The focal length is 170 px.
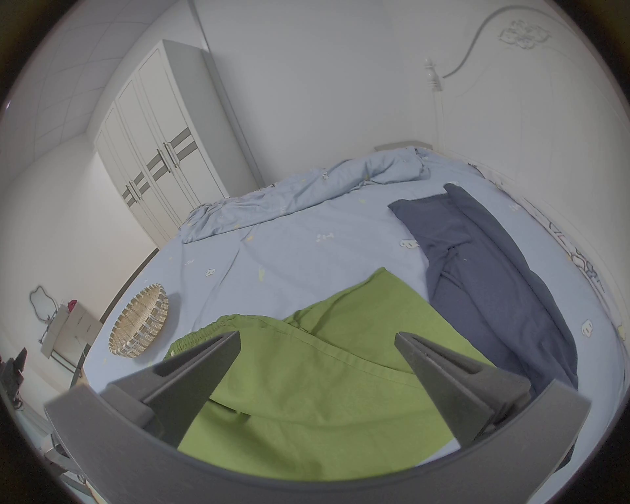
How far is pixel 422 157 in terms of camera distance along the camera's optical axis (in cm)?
75.8

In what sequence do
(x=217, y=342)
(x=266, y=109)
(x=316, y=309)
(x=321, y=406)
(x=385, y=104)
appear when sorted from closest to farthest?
(x=217, y=342)
(x=321, y=406)
(x=316, y=309)
(x=385, y=104)
(x=266, y=109)

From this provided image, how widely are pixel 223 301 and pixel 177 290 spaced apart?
27.7cm

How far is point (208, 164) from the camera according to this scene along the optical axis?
3.496 ft

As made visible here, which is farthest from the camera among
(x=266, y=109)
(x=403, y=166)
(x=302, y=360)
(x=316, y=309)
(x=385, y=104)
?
(x=266, y=109)

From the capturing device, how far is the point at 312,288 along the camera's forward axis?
0.35m

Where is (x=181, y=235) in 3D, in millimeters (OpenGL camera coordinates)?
(-844, 108, -907)

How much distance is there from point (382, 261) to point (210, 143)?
4.715 ft

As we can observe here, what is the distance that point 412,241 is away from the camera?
36.0 centimetres

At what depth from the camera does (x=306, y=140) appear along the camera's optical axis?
134.6cm

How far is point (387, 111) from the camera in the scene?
1.09m

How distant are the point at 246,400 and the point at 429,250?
1.366 ft

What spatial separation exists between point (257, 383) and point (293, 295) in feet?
0.59

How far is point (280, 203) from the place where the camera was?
695 mm

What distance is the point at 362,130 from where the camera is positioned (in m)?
1.23

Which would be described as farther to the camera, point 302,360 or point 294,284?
point 294,284

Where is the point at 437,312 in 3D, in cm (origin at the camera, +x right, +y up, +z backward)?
(19.1, -9.4, -21.9)

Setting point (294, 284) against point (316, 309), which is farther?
point (294, 284)

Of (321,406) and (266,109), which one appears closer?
(321,406)

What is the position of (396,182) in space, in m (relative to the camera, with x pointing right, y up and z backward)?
(0.327, 0.277, -0.610)

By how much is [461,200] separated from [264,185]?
1.70 metres

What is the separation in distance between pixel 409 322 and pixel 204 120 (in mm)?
1665

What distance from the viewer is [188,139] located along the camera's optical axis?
931 mm
